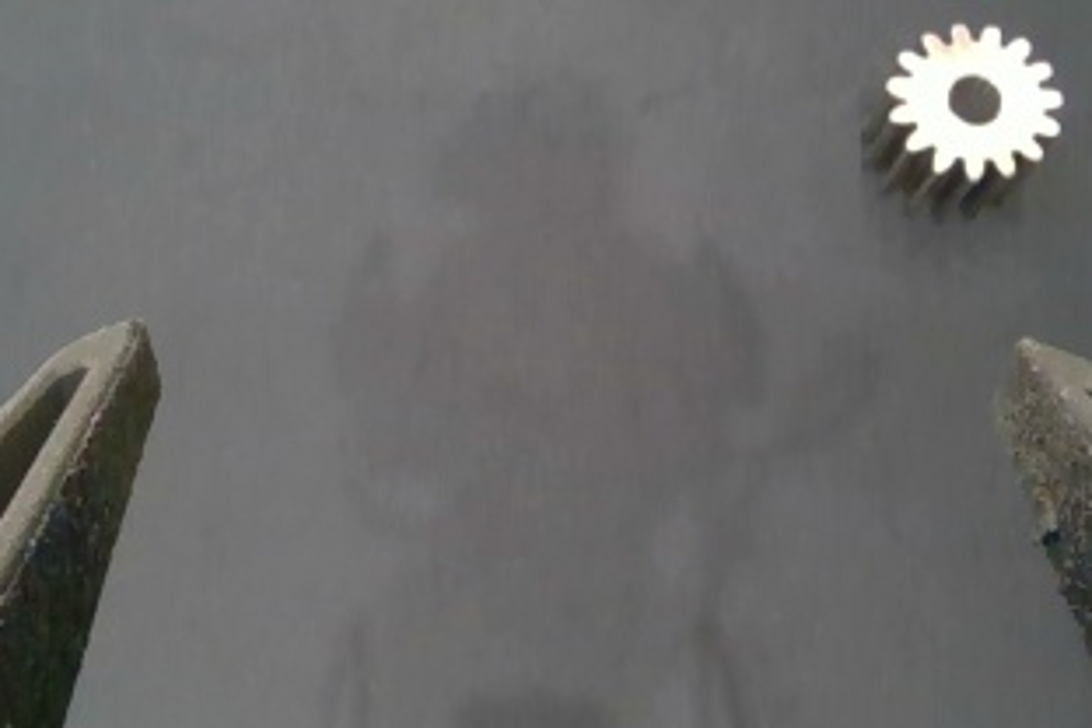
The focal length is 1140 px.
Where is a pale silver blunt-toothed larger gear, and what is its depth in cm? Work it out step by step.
Location: (960, 127)
Opposite edges: (891, 85), (1041, 152)
Span in the image = √((1041 − 891)² + (152 − 85)²) = 164 px
Actual span ≈ 4.7 cm
Distance = focal length × actual span / span in the image = 1140 × 4.7 / 164 = 32.7 cm
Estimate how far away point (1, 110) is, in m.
0.380
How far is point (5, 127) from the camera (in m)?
0.379
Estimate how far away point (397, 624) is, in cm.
33.6
